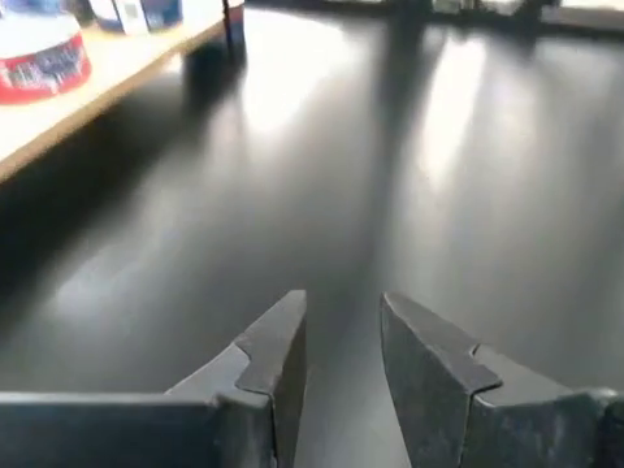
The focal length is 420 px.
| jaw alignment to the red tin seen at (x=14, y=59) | 200 mm left and 72 mm up |
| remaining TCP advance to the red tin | 193 mm |
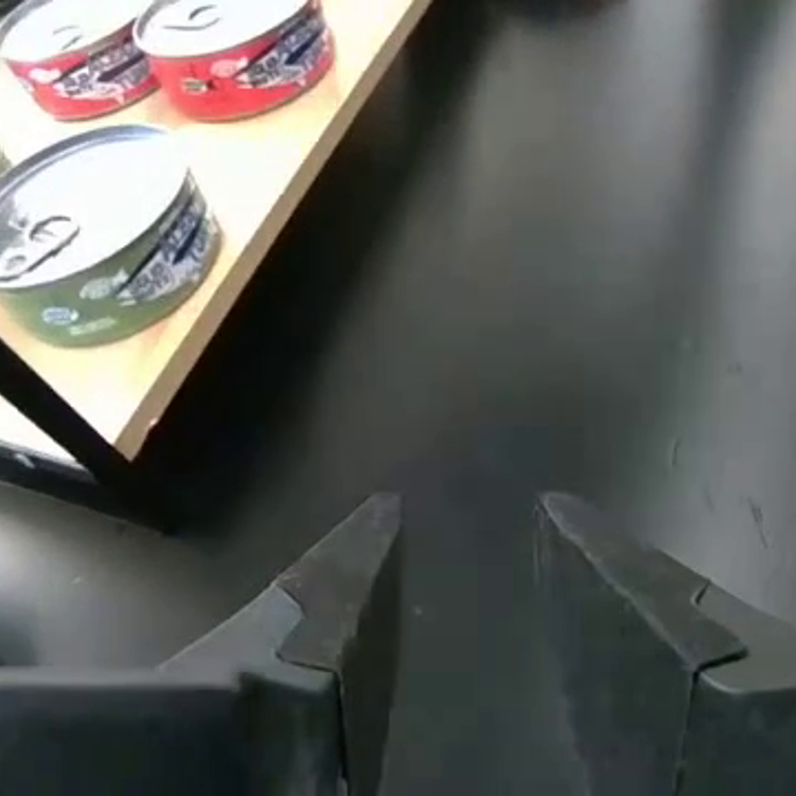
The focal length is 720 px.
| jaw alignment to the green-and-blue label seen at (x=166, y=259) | 95 mm left and 18 mm up |
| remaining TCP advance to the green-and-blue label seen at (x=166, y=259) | 152 mm |
